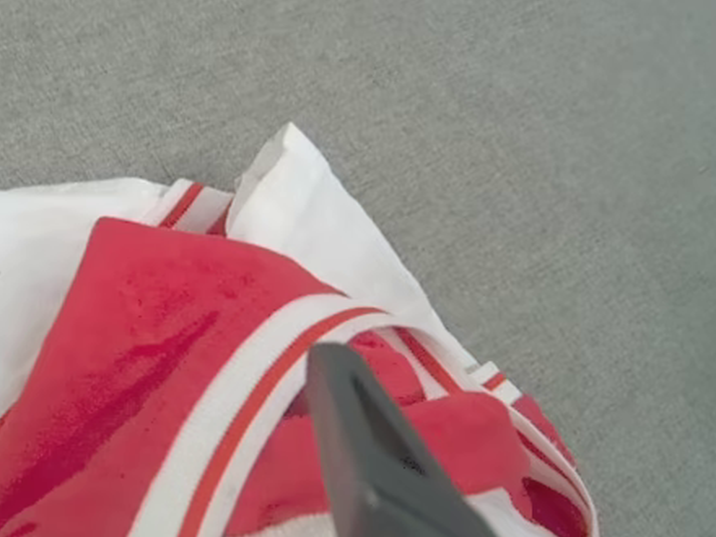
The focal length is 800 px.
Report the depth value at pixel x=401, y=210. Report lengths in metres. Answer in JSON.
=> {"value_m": 0.304}
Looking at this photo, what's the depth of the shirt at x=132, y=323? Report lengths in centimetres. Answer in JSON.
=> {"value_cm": 17.1}
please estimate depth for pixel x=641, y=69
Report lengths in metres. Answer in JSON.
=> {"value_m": 0.394}
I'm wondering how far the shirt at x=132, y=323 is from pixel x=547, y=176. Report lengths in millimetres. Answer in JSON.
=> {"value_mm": 216}
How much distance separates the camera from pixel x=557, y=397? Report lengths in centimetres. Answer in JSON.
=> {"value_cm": 30.8}
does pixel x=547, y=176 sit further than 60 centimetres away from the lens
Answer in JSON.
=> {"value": false}
